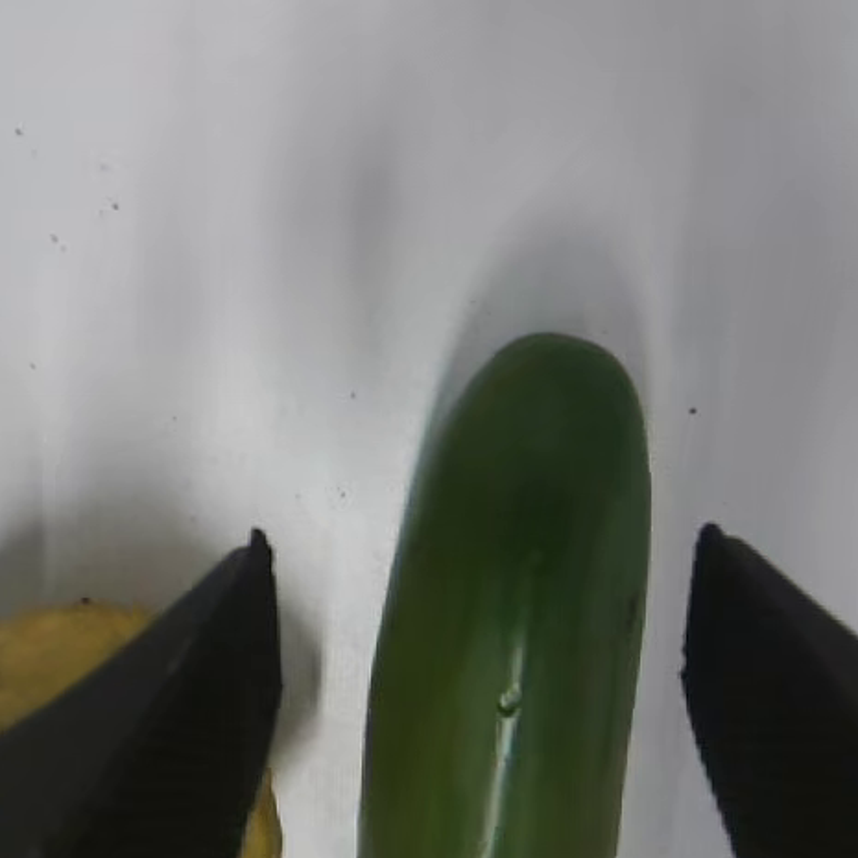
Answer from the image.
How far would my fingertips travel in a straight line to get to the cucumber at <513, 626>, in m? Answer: 0.017
